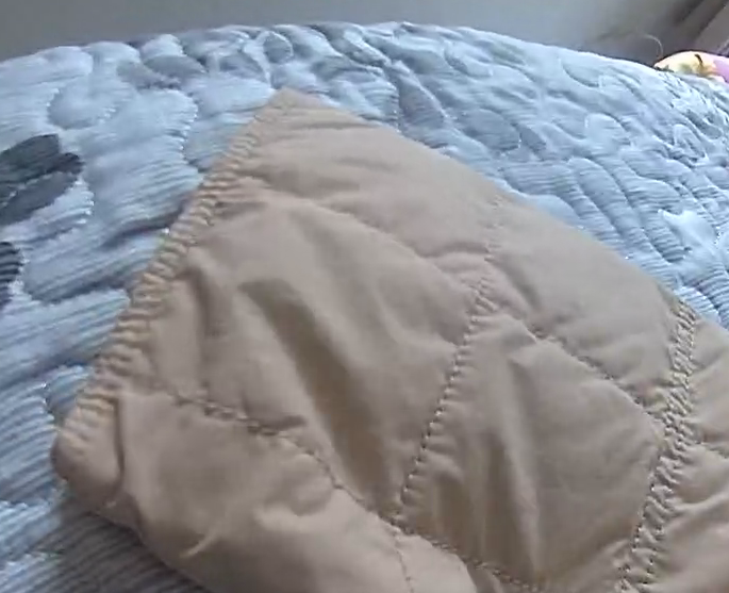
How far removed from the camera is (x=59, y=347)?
109 millimetres

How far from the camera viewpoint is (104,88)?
15.7 cm

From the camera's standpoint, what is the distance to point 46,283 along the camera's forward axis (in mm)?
115

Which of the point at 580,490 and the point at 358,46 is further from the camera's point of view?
the point at 358,46

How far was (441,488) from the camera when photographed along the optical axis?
106 mm

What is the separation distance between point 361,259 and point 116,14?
0.943m

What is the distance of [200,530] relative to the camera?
0.088 m

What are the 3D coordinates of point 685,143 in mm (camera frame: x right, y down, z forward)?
(131, -72, 251)

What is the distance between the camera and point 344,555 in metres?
0.091

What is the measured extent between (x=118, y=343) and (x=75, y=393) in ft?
0.042

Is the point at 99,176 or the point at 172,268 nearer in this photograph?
the point at 172,268

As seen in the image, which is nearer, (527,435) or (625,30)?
(527,435)

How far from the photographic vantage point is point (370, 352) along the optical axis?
11.2 centimetres

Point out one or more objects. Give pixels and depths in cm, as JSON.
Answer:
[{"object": "jacket", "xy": [424, 394], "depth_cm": 11.2}]

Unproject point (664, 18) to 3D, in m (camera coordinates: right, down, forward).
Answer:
(0.714, -0.758, 1.456)

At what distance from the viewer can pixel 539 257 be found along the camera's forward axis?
14.1 centimetres

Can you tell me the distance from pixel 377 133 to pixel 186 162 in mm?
45

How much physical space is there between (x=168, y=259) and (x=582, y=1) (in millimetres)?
1454
